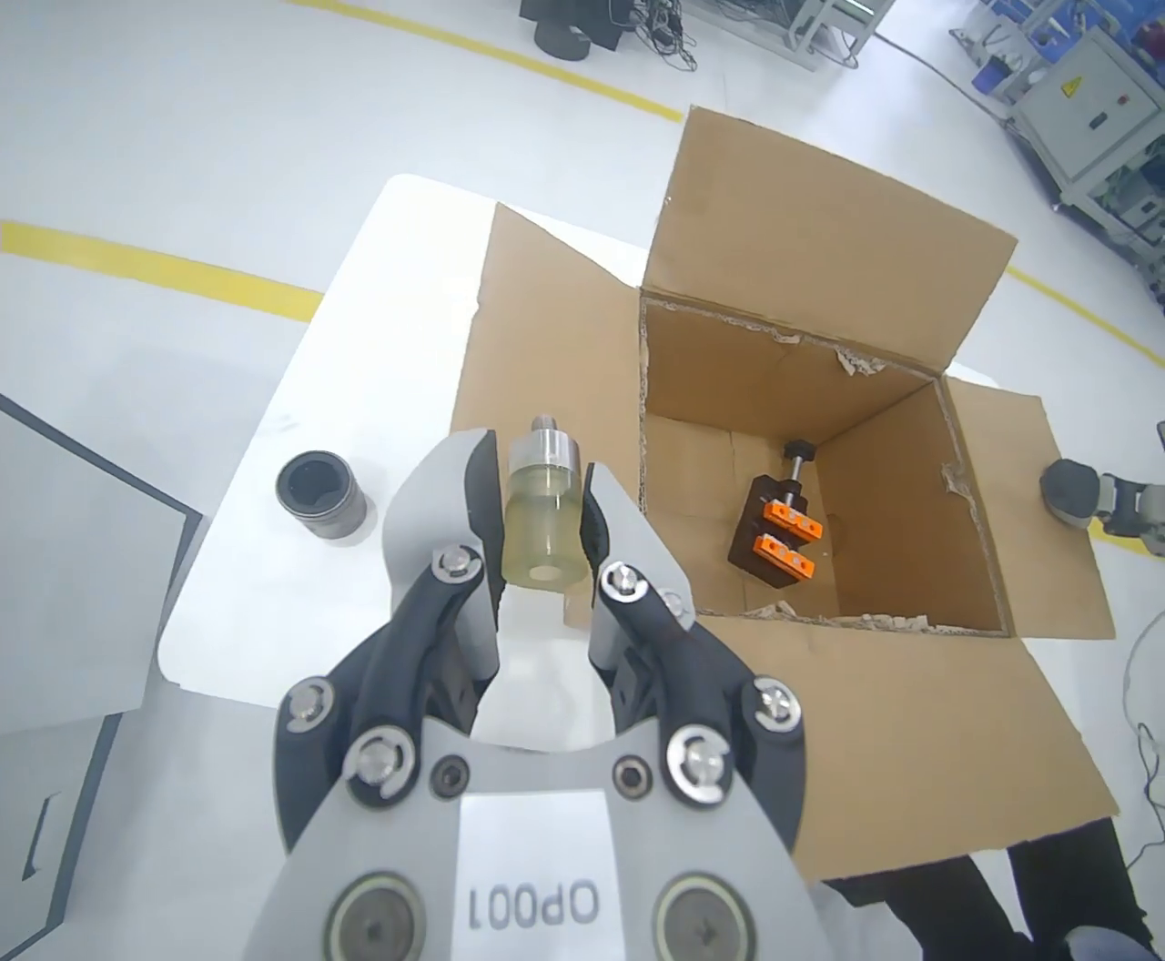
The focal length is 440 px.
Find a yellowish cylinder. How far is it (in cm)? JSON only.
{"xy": [543, 522], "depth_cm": 11.9}
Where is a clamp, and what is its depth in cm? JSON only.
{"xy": [777, 537], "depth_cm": 43.0}
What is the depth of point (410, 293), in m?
0.47
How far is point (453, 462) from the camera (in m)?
0.11
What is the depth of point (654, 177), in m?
1.67
